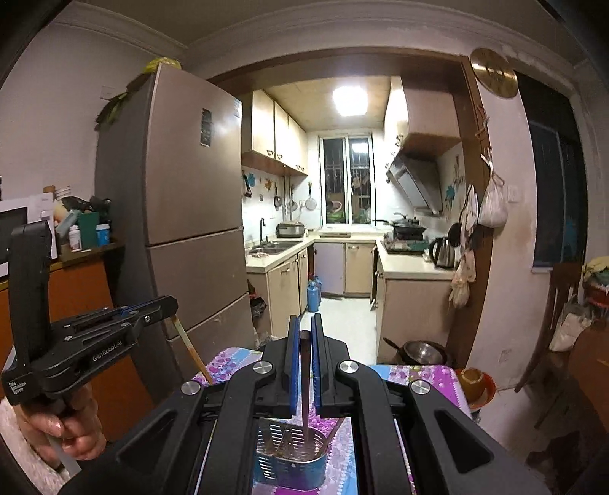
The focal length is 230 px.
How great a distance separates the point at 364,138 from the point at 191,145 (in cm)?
297.3

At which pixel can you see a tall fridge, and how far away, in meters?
(183, 229), 0.798 meters

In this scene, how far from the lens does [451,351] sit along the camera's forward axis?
1.315m

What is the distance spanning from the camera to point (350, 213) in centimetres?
341.2

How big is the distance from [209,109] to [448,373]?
1.353m

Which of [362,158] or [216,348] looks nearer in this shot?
[216,348]

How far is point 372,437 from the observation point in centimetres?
4.7

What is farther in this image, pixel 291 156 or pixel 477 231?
pixel 291 156

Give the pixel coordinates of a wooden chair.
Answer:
(557, 310)

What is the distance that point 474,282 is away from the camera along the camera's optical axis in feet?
3.578

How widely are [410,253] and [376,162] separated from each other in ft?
5.919

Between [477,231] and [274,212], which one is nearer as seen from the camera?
[477,231]

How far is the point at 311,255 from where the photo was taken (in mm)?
3052

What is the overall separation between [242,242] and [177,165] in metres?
0.549

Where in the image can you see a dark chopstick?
(305, 388)

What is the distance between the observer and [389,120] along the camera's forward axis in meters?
1.997

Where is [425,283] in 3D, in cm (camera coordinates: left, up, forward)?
(-78.3, -15.5, 135.3)

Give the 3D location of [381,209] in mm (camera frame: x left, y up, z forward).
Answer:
(-1120, 723, 3182)

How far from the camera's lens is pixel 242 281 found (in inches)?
47.26

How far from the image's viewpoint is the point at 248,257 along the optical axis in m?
1.931
